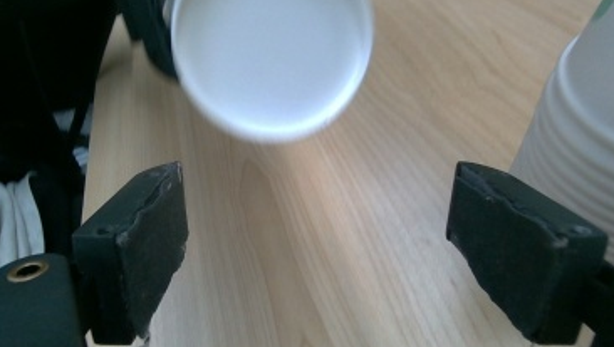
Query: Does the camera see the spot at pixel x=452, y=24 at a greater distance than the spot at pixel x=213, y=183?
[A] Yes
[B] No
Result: A
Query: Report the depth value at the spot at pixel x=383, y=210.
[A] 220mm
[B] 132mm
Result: A
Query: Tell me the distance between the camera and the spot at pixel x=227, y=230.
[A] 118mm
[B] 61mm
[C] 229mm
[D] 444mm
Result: C
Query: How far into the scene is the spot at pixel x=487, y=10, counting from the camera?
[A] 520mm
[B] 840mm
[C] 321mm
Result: C
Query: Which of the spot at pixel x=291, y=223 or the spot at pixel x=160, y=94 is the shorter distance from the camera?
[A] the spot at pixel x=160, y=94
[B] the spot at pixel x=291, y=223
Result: B
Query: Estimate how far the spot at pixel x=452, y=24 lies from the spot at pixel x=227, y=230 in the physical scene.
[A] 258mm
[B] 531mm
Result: A
